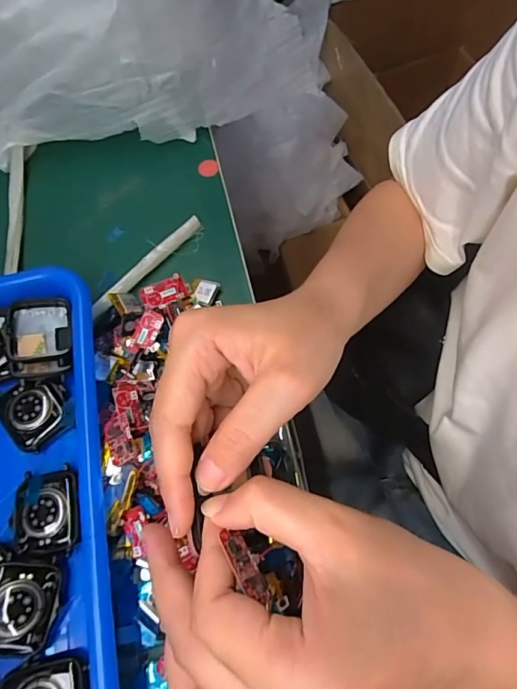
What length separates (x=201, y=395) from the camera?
7.41 inches

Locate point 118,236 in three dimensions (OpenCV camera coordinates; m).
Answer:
(-0.107, -0.084, 0.350)

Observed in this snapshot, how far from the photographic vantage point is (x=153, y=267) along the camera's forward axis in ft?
1.094

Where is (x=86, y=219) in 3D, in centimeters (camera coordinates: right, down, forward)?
(-13.6, -10.1, 36.4)

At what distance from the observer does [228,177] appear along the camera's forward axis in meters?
0.700

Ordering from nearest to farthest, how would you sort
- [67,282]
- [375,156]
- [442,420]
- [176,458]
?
[176,458] → [67,282] → [442,420] → [375,156]

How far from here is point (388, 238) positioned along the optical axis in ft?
1.034

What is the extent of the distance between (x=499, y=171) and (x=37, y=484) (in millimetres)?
314

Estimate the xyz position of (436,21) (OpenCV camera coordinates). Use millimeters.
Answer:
(330, -598, 772)

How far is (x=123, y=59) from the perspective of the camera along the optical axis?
318 millimetres

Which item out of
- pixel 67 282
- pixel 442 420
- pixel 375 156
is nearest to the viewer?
pixel 67 282

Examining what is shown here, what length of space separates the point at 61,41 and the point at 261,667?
376 mm

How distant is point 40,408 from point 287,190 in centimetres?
58.7

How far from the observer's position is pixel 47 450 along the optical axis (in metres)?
0.279

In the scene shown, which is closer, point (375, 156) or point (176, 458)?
point (176, 458)

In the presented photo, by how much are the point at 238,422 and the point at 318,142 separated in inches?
27.69

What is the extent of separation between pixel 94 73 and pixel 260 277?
0.486 metres

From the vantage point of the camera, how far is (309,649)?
13.8cm

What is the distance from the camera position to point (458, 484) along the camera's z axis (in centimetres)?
32.8

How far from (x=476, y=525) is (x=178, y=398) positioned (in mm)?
243

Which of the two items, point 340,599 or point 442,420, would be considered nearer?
point 340,599

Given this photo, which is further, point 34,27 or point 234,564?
point 34,27

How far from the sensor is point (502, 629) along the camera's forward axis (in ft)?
0.573
